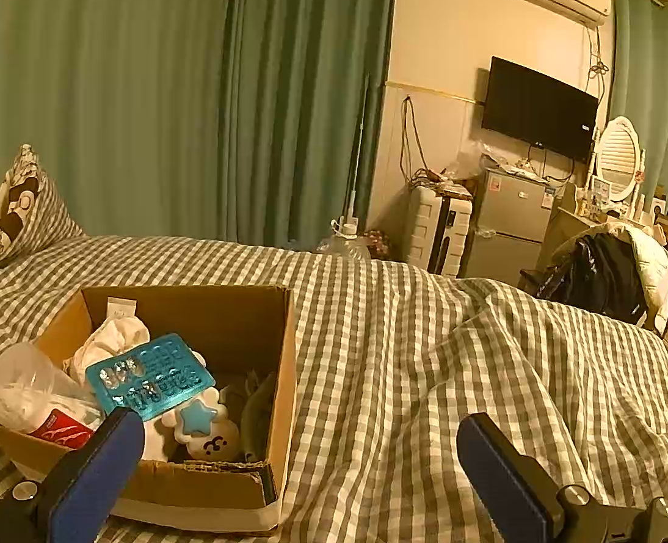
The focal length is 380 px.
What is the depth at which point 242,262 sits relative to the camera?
594mm

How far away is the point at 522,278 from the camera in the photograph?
1524 mm

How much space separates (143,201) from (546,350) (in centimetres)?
147.6

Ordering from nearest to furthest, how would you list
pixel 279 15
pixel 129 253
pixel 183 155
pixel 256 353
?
pixel 256 353
pixel 129 253
pixel 183 155
pixel 279 15

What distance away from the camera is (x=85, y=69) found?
87.3 cm

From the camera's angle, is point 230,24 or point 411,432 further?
point 230,24

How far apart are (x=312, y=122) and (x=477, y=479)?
2189 millimetres

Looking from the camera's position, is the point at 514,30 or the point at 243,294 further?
the point at 514,30

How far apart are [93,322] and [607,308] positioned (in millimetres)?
1347

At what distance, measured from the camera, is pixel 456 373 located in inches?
14.05

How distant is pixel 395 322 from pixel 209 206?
193.4cm

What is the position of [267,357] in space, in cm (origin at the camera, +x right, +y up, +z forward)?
(-6.6, -8.6, 36.6)

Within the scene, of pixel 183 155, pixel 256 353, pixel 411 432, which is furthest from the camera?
pixel 183 155

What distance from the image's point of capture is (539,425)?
286 millimetres

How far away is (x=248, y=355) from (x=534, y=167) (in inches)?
85.36

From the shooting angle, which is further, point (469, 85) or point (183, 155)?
point (469, 85)

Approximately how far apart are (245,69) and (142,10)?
0.985 m

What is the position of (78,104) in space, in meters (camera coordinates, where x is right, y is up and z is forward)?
(-0.769, 0.542, 0.888)

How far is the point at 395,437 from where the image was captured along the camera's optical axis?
329 millimetres

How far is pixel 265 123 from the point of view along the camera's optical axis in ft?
6.888

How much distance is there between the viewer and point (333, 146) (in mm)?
2167

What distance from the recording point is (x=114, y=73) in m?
1.019

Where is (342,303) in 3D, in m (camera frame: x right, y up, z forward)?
(0.012, -0.043, 0.502)
